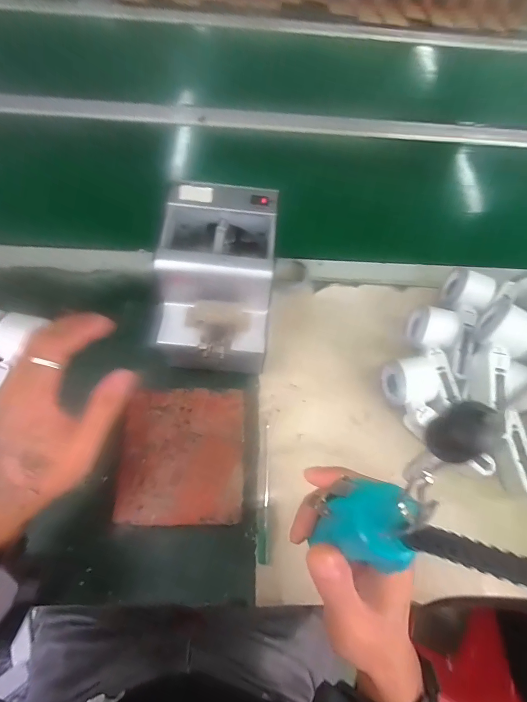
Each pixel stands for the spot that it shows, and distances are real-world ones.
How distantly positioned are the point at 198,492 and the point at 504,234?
1302mm

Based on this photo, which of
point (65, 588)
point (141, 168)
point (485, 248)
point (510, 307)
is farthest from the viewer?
point (485, 248)

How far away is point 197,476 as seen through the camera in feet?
1.250

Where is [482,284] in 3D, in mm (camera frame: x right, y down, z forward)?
(295, -90, 483)

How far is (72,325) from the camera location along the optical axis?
0.293 meters

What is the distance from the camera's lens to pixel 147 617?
0.486 m

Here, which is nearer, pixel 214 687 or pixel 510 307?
pixel 510 307

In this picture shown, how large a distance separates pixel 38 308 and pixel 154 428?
246 millimetres

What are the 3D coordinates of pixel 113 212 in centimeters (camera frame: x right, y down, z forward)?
(-41.3, -38.3, 98.9)

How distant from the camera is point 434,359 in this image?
44.9 cm

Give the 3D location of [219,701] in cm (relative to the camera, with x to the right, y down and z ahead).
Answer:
(-6.0, 47.6, 48.7)

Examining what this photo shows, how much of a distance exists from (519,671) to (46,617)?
2.312 feet

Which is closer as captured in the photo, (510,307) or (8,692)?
(510,307)

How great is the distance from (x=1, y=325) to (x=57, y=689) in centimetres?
43.7

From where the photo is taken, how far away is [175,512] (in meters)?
0.366

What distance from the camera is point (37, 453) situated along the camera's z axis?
264mm

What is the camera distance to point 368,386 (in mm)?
477

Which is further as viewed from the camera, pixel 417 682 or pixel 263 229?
pixel 263 229

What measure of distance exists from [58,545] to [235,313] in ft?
1.001

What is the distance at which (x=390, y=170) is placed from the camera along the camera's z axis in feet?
1.941

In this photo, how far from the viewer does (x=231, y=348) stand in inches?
15.94

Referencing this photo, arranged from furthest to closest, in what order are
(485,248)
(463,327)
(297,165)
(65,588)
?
1. (485,248)
2. (297,165)
3. (463,327)
4. (65,588)

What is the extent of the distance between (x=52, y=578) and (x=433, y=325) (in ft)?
1.675
